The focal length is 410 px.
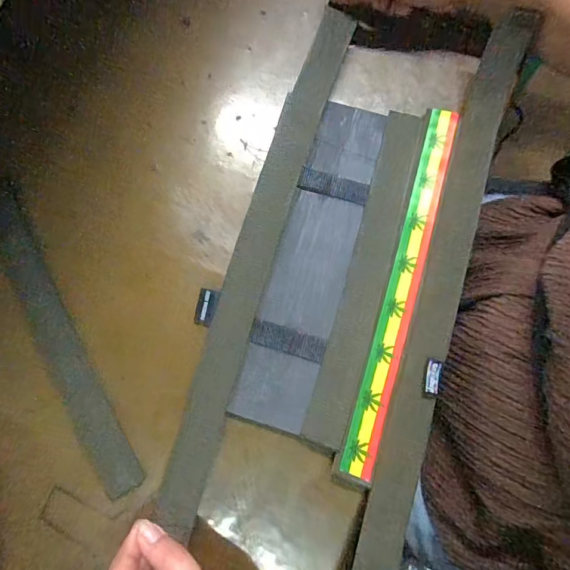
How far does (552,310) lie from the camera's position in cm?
27.8

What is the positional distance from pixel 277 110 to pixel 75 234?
18.2cm

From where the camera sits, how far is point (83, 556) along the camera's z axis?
0.887 ft

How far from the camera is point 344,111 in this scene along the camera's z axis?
32.0cm

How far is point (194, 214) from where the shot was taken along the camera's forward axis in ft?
1.008

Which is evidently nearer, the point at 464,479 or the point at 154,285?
the point at 154,285

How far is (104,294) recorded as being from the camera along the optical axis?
0.296 metres

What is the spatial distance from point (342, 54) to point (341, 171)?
10.0cm

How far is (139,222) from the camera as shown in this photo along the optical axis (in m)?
0.306

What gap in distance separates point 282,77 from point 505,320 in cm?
25.3

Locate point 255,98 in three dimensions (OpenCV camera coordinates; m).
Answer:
(-0.025, -0.150, 0.322)

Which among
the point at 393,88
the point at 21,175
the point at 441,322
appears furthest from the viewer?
the point at 441,322

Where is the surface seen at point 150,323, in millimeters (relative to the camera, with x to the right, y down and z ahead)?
(-99, 28, 296)

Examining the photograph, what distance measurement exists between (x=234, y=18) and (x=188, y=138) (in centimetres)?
11.4

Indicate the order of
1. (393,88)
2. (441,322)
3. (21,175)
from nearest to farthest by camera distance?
(21,175) < (393,88) < (441,322)

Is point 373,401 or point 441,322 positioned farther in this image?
point 441,322

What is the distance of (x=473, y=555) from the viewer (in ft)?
1.056

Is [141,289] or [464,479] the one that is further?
[464,479]

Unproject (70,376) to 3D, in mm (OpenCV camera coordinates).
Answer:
(-154, 65, 286)

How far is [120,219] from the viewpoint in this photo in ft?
0.994

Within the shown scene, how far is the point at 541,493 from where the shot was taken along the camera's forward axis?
298 millimetres

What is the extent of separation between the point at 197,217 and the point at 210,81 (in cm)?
11.4

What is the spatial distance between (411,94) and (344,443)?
266 millimetres
